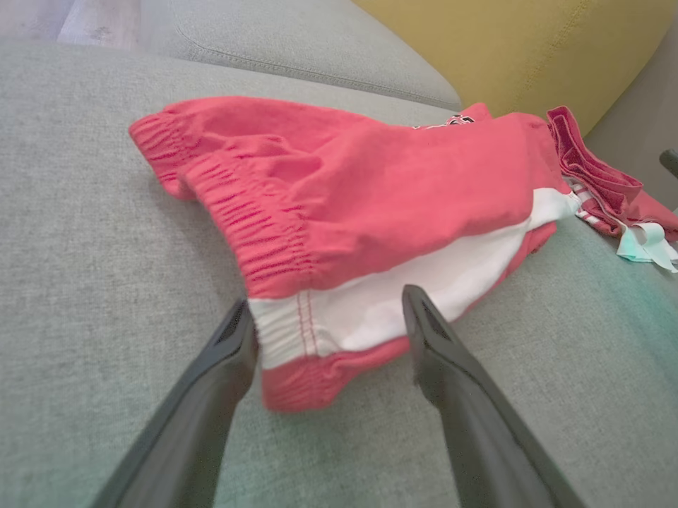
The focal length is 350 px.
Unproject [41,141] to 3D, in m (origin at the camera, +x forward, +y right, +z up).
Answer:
(0.160, -0.143, 0.055)

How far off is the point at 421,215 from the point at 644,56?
0.866 meters

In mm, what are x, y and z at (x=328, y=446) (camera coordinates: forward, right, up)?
(115, -4, -66)

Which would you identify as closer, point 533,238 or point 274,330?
point 274,330

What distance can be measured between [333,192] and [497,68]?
2.398 ft

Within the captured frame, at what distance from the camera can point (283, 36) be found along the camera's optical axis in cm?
52.0

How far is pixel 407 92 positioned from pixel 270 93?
15.53 inches

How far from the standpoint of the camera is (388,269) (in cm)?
12.5

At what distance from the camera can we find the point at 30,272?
115mm

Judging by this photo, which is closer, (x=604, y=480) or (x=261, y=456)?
(x=261, y=456)

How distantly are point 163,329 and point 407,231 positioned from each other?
9.6 cm

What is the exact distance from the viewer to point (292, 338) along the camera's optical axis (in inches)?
3.81

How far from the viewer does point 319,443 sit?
0.114 meters

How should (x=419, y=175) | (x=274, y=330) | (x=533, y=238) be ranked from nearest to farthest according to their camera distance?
1. (x=274, y=330)
2. (x=419, y=175)
3. (x=533, y=238)

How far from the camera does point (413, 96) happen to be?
613mm

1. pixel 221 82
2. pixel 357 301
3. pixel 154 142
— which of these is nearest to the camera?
pixel 357 301

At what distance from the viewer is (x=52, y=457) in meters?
0.086

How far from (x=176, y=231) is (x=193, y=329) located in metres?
0.050

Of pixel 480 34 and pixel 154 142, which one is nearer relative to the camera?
pixel 154 142

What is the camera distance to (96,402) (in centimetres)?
9.8

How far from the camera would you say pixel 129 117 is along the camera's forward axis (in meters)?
0.196

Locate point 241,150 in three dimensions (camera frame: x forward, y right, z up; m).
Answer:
(0.122, -0.035, 0.037)
